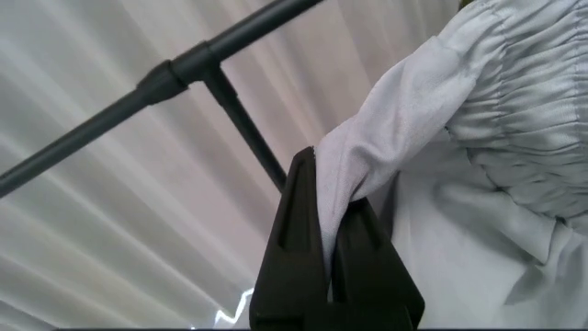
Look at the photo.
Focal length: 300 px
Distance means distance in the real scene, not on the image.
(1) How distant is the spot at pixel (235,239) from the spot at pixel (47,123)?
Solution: 770mm
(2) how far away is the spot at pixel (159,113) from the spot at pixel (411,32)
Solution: 859mm
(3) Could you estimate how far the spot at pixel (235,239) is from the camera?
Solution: 1275mm
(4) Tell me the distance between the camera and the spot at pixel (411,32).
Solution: 974mm
